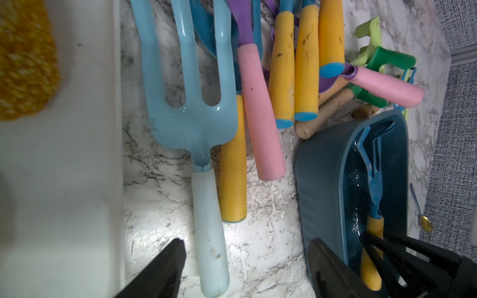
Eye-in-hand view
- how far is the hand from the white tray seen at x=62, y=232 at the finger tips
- The distance from the fingertips to the white tray is 10.9cm.
